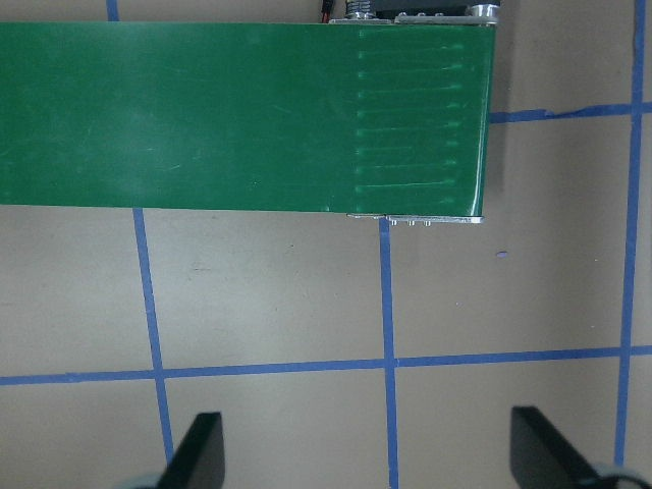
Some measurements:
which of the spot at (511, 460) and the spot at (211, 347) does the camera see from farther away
The spot at (211, 347) sits farther back.
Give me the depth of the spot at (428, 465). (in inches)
Roughly 20.3 inches.
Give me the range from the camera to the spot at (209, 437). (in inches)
Maybe 5.1 inches.
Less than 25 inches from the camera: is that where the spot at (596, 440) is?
Yep.
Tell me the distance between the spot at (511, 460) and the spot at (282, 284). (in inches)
They're about 14.0 inches apart.
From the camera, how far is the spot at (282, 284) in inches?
About 19.0 inches from the camera.
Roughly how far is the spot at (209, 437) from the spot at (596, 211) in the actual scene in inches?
Approximately 17.7 inches.
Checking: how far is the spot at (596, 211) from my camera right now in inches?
Approximately 18.1 inches.
